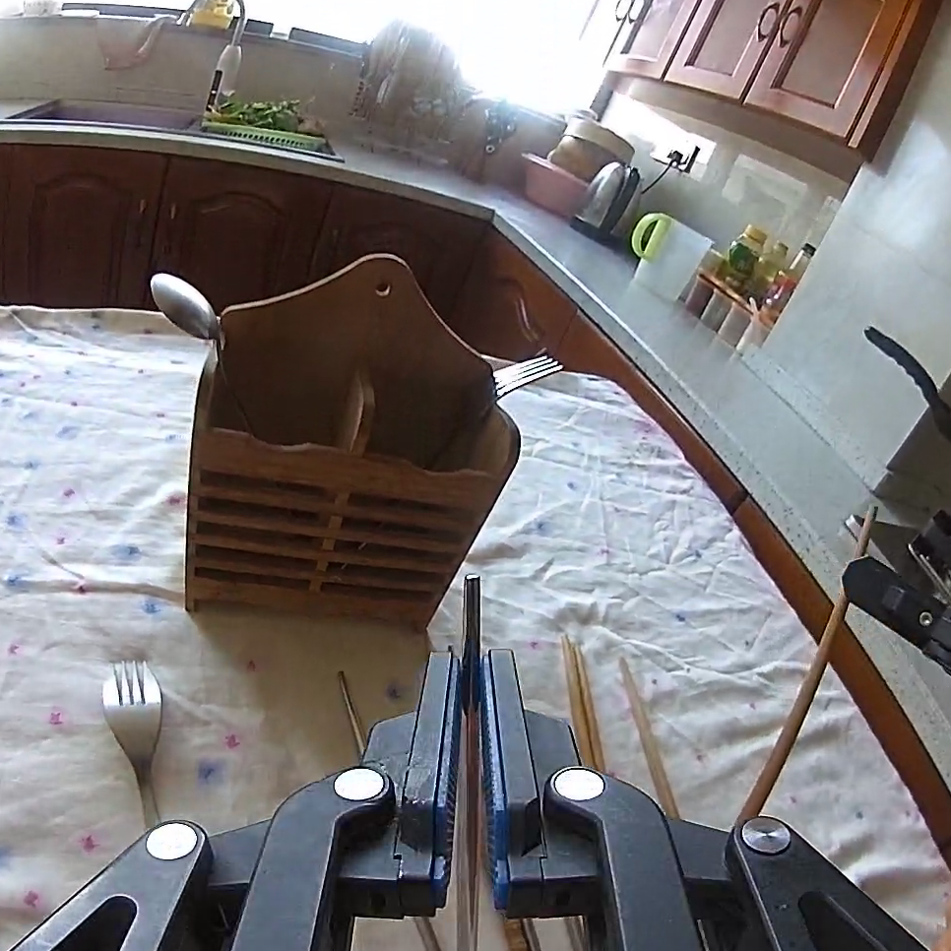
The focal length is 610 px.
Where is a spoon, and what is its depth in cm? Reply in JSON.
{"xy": [181, 304], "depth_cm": 21.3}
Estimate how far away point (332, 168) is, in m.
1.074
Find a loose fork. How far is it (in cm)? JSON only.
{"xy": [133, 715], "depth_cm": 23.0}
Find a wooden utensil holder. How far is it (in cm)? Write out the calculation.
Pixel: (345, 497)
Endpoints: (189, 461), (518, 431)
Size in the image = sqrt((518 - 189)^2 + (461 - 431)^2) = 330 px
Physical size: about 14.9 cm
Depth = focal length * physical size / size in the image = 610 * 14.9 / 330 = 27.5 cm
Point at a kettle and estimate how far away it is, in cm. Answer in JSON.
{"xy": [606, 201], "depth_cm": 134.3}
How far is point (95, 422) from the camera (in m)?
0.371
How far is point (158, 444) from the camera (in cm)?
37.9
